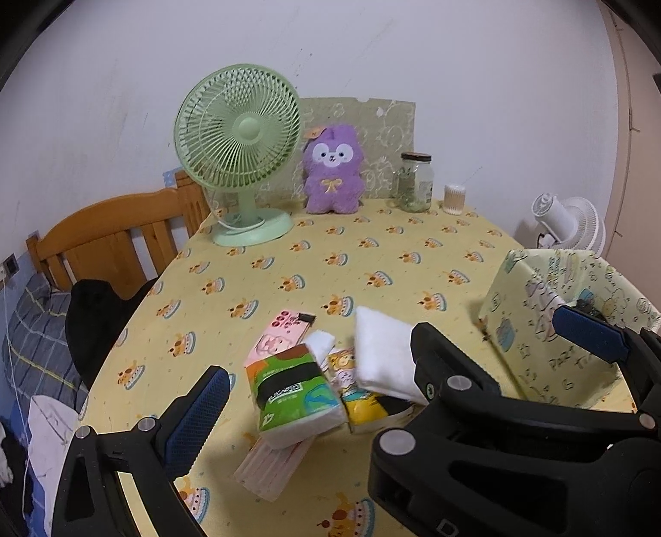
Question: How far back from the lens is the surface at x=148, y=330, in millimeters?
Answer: 281 mm

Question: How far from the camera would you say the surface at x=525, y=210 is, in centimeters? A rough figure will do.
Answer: 74 cm

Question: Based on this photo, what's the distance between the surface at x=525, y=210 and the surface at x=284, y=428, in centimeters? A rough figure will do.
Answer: 100 cm

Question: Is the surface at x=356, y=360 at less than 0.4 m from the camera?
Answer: Yes

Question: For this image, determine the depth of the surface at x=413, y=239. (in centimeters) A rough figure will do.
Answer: 47 cm

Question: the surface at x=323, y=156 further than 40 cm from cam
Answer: Yes

